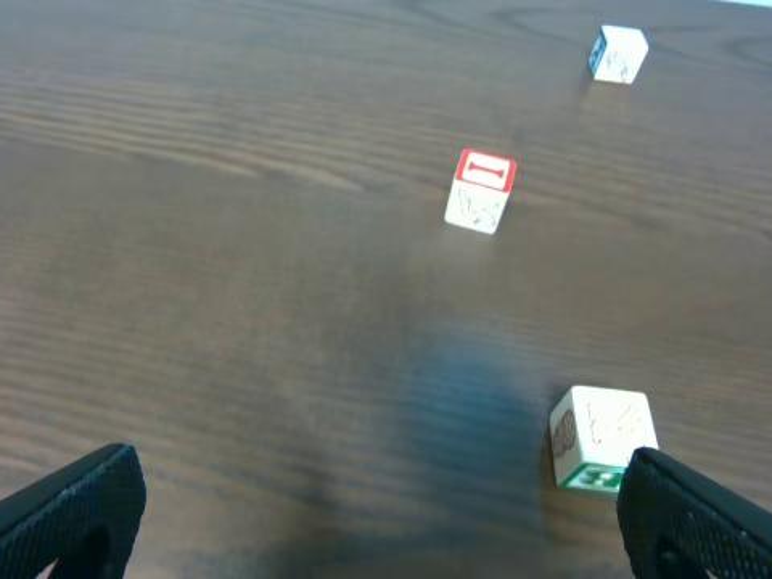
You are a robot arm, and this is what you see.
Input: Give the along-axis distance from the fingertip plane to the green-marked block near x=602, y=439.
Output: About 7.7 centimeters along the axis.
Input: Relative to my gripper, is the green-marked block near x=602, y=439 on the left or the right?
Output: Right, as far as I can tell.
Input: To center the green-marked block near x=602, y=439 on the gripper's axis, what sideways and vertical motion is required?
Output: Move 8.4 centimeters to the right and 6.2 centimeters down.
